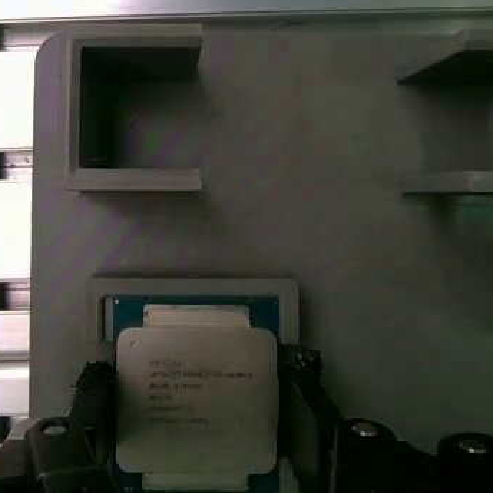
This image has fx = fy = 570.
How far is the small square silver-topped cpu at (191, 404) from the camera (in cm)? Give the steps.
Real size ≈ 4.1 cm
Edge pixels: (119, 404), (278, 404)
Size in the image = 278 − 119 = 159 px
Depth = focal length × real size ÷ size in the image = 570 × 4.1 ÷ 159 = 14.7 cm
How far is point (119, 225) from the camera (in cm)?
16.8
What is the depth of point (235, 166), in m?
0.17
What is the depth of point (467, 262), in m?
0.17
